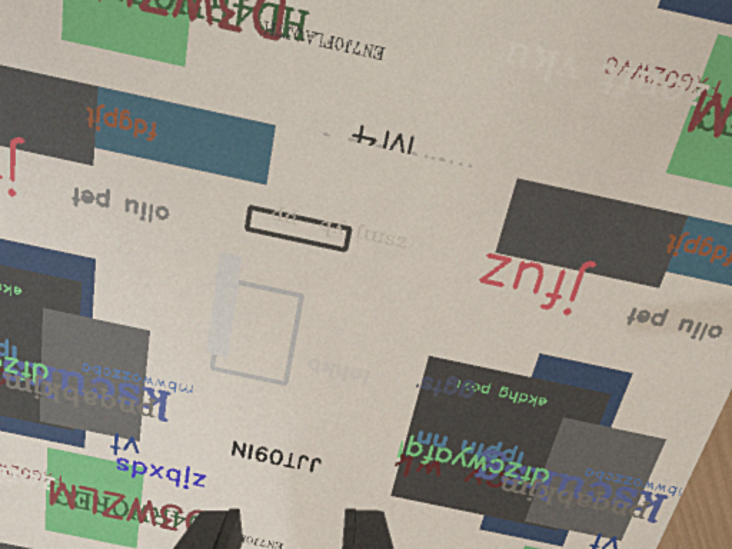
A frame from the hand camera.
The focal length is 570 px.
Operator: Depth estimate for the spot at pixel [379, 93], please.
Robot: 125 mm
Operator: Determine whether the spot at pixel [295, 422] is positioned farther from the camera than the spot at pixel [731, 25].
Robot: yes
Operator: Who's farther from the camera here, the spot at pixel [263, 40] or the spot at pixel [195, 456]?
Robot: the spot at pixel [195, 456]
